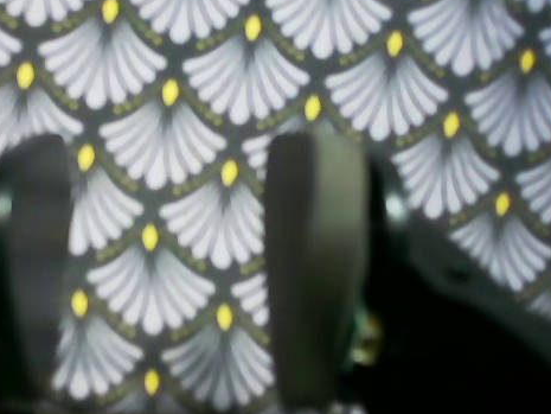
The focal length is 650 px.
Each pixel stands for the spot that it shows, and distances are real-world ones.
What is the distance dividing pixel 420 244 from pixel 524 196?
0.113 metres

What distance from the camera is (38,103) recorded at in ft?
0.545

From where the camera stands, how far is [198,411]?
0.178m

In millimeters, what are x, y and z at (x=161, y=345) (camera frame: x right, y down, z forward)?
(-32, 38, 175)

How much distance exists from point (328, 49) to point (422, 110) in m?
0.031

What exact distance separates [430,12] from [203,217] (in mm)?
84

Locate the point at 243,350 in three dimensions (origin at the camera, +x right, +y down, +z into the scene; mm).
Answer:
(-10, 40, 180)

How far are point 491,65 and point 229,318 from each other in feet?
0.330

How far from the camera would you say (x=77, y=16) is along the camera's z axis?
0.168 metres

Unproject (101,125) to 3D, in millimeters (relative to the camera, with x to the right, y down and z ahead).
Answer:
(-48, -22, 170)

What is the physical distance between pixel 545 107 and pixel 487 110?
0.017m

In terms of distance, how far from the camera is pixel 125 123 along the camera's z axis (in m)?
0.171

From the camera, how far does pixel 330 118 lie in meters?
0.182

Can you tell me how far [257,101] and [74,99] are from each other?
5.0cm

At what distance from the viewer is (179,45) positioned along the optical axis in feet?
0.569

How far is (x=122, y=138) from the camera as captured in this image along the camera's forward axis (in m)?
0.171

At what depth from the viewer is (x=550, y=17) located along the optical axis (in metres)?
0.192

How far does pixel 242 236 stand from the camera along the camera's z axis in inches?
7.05
